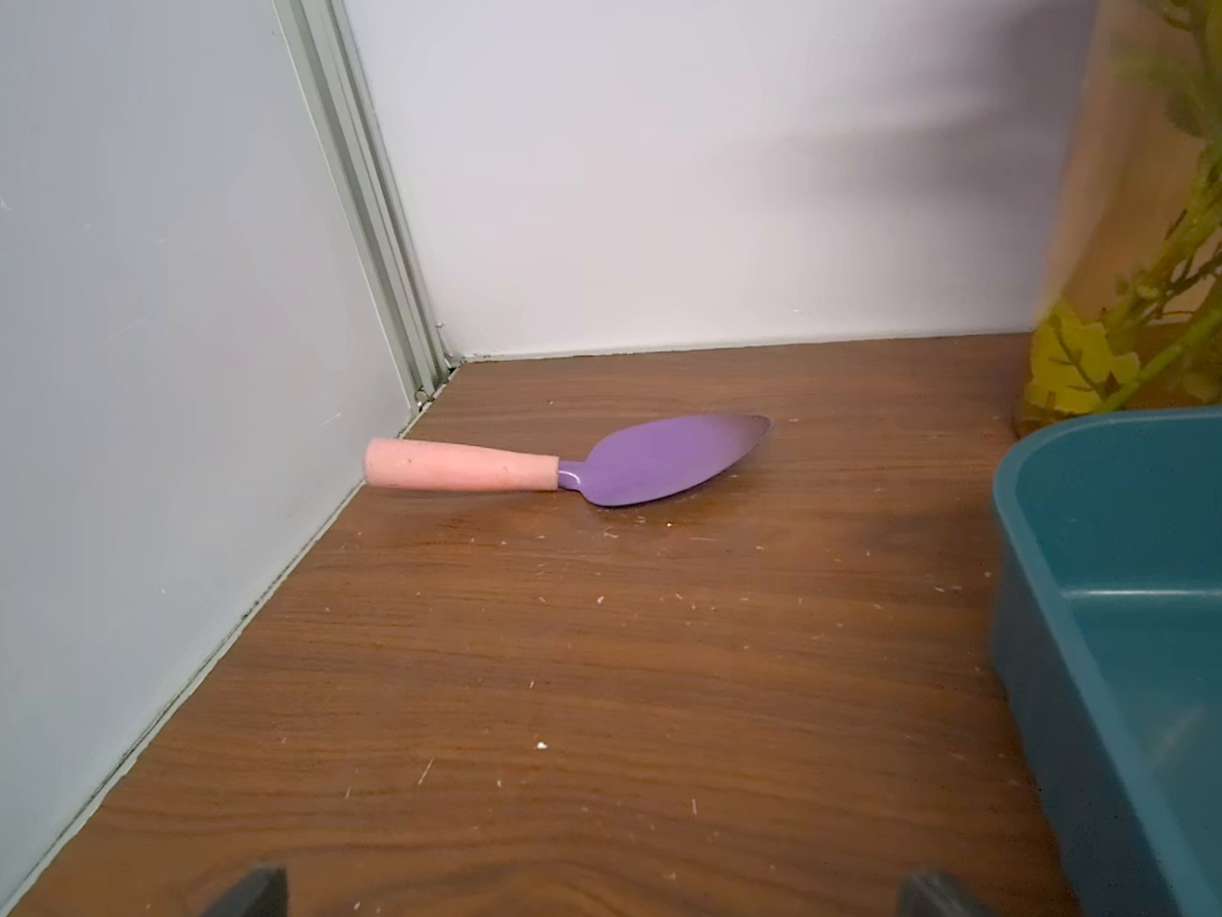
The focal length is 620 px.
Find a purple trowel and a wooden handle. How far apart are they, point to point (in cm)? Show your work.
Purple trowel: pixel (654, 460), depth ≈ 33.8 cm
Wooden handle: pixel (407, 464), depth ≈ 34.7 cm
Difference across the image ≈ 13.6 cm
Depth difference = 34.7 - 33.8 = 0.9 cm
Distance = sqrt(difference across the image^2 + depth difference^2) = sqrt(13.6^2 + 0.9^2) = 13.6 cm
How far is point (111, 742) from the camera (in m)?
0.278
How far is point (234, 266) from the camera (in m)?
0.363
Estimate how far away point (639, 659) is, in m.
0.249
